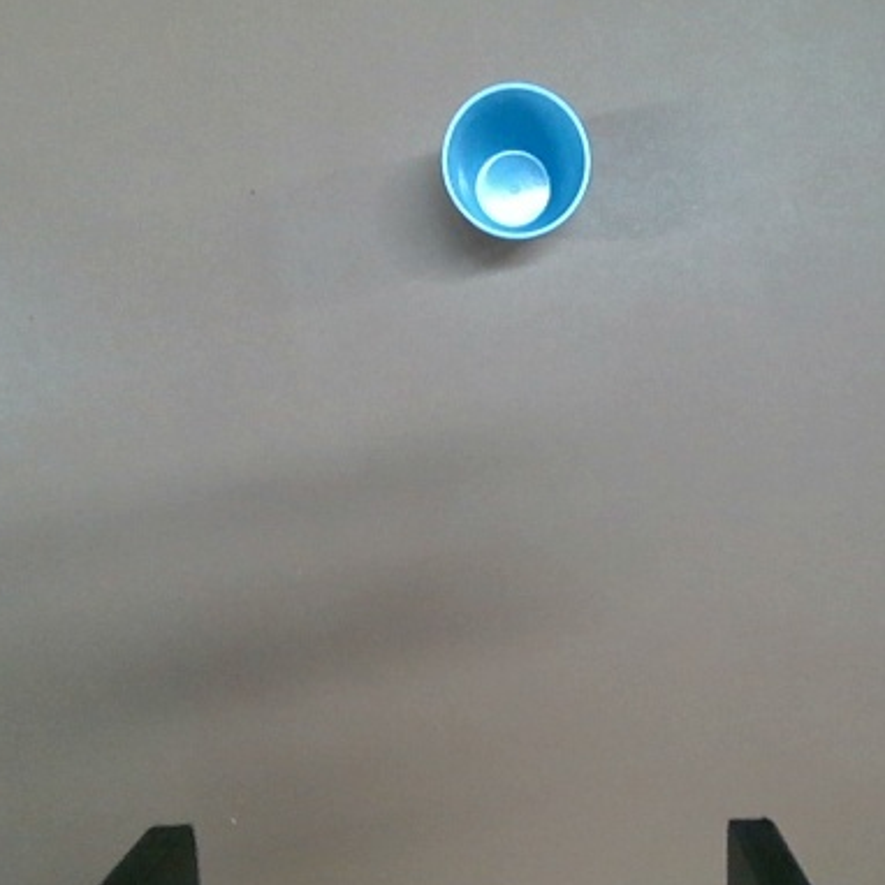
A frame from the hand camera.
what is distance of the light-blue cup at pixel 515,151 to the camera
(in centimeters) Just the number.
56.7
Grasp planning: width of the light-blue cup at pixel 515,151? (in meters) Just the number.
0.082
